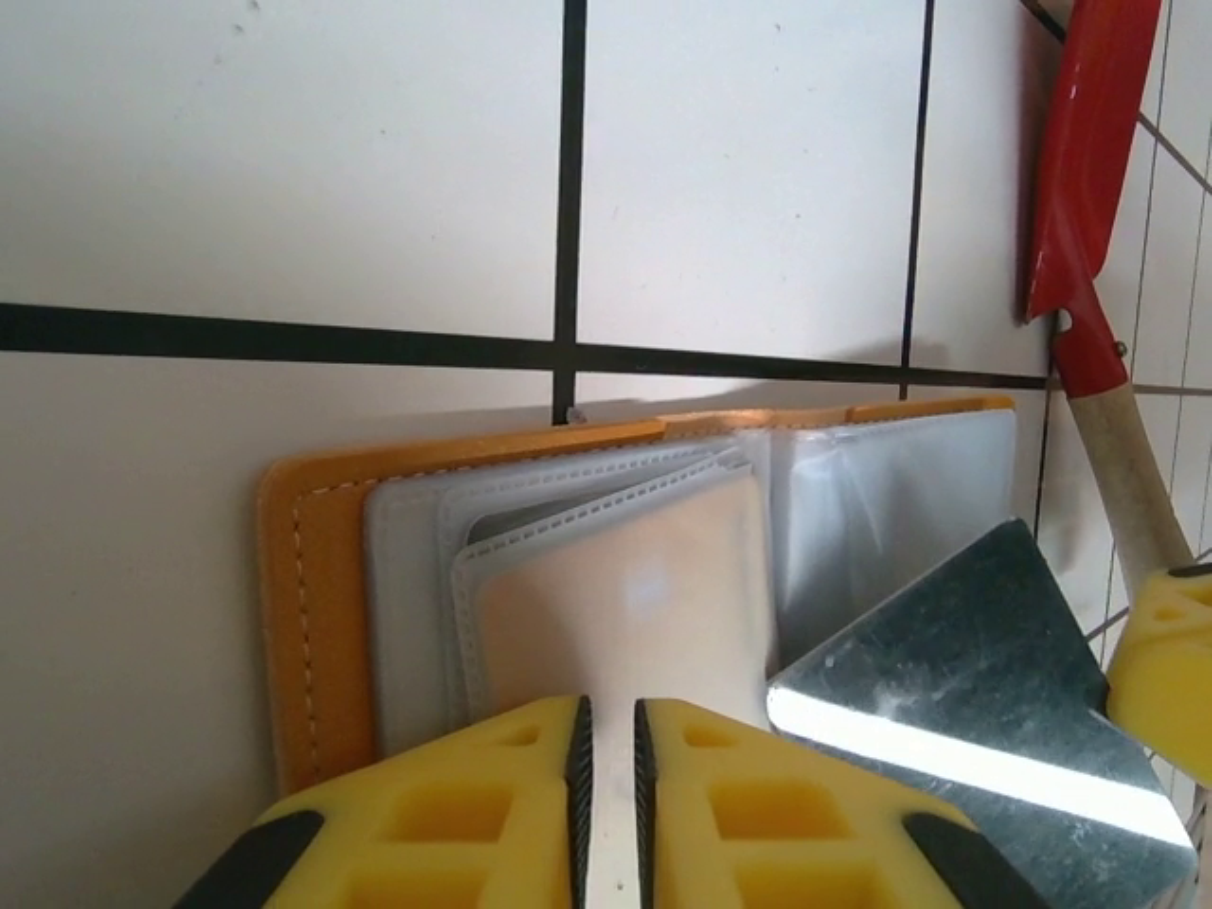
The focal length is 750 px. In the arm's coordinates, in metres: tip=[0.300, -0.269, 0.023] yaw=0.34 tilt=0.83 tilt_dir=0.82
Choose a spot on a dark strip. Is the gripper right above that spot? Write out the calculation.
Dark strip: at (565, 269)
Where the gripper would land: (583, 717)
Offset right in the image ~ 0.005 m (measured parallel to the ground, though from here the point appears left of the landing spot)
Offset up in the image ~ 0.059 m
Image right, in the arm's axes = (cos(yaw), sin(yaw)) = (cos(0.34), sin(0.34)) = (0.943, 0.333)
Image up, in the arm's axes = (-sin(yaw), cos(yaw)) = (-0.333, 0.943)
Move = offset right * image right + offset up * image up = 0.005 * (0.943, 0.333) + 0.059 * (-0.333, 0.943) = (-0.015, 0.057) m
Goal = tip + move = (0.300, -0.269) + (-0.015, 0.057) = (0.285, -0.212) m
Length of the move = sqrt((-0.015)**2 + 0.057**2) = 0.059 m
Lined up (within 0.02 m)? 0.059 >= 0.02, so no
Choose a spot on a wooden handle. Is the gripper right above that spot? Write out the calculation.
Wooden handle: at (1146, 531)
Where the gripper would land: (583, 717)
Offset right in the image ~ 0.213 m
Offset up in the image ~ -0.004 m
Image right, in the arm's axes = (cos(yaw), sin(yaw)) = (cos(0.34), sin(0.34)) = (0.943, 0.333)
Image up, in the arm's axes = (-sin(yaw), cos(yaw)) = (-0.333, 0.943)
Move = offset right * image right + offset up * image up = 0.213 * (0.943, 0.333) + (-0.004) * (-0.333, 0.943) = (0.202, 0.067) m
Goal = tip + move = (0.300, -0.269) + (0.202, 0.067) = (0.502, -0.202) m
Length of the move = sqrt(0.202**2 + 0.067**2) = 0.213 m
Lined up (within 0.02 m)? 0.213 >= 0.02, so no
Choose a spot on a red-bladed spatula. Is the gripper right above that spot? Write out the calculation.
Red-bladed spatula: at (1108, 46)
Where the gripper would land: (583, 717)
Offset right in the image ~ 0.176 m
Offset up in the image ~ 0.130 m
Image right, in the arm's axes = (cos(yaw), sin(yaw)) = (cos(0.34), sin(0.34)) = (0.943, 0.333)
Image up, in the arm's axes = (-sin(yaw), cos(yaw)) = (-0.333, 0.943)
Move = offset right * image right + offset up * image up = 0.176 * (0.943, 0.333) + 0.130 * (-0.333, 0.943) = (0.123, 0.181) m
Goal = tip + move = (0.300, -0.269) + (0.123, 0.181) = (0.423, -0.088) m
Length of the move = sqrt(0.123**2 + 0.181**2) = 0.219 m
Lined up (within 0.02 m)? 0.219 >= 0.02, so no
